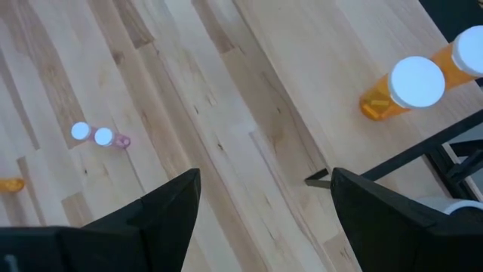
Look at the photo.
- If the right half of the photo were blacked out, could you still see the white cap at x=416, y=78?
= no
- Turning the photo upside down by spinning it 180 degrees, on which side would the white cap at x=416, y=78 appear, left or right?
= left
